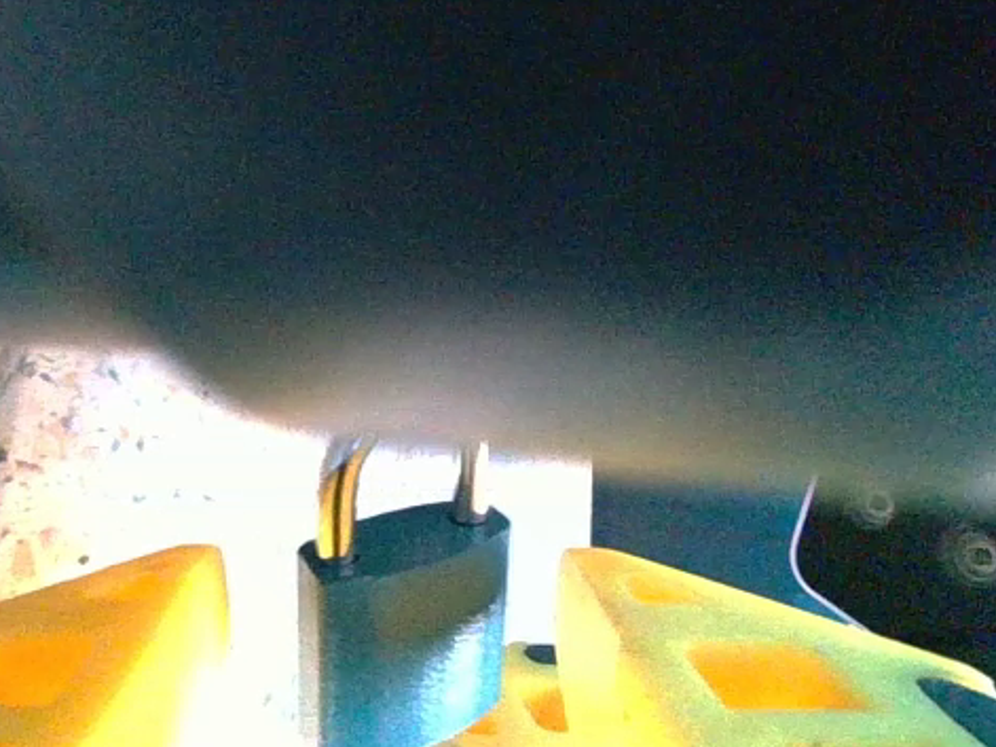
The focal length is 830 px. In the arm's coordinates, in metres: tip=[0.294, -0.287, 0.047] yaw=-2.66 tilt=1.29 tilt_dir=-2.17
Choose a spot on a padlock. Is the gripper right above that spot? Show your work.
Padlock: at (400, 635)
Where the gripper would land: (389, 587)
Error right in the image ≈ -0.007 m
Error up in the image ≈ -0.002 m
Image right, in the arm's axes = (cos(yaw), sin(yaw)) = (cos(-2.66), sin(-2.66)) = (-0.886, -0.463)
Image up, in the arm's axes = (-sin(yaw), cos(yaw)) = (0.463, -0.886)
Move = error right · image right + error up · image up = -0.007 · (-0.886, -0.463) + (-0.002) · (0.463, -0.886) = (0.005, 0.005) m
Goal = tip + move = (0.294, -0.287) + (0.005, 0.005) = (0.299, -0.282) m
Length of the move = √(0.005² + 0.005²) = 0.007 m
Lined up (within 0.02 m)? 0.007 < 0.02, so yes
